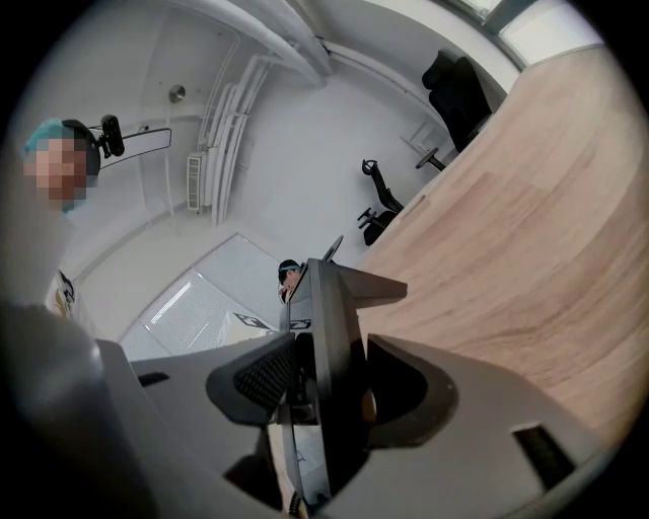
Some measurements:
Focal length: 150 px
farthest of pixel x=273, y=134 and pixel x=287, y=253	pixel x=287, y=253
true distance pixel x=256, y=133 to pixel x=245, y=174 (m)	0.65
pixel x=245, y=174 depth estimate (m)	2.07
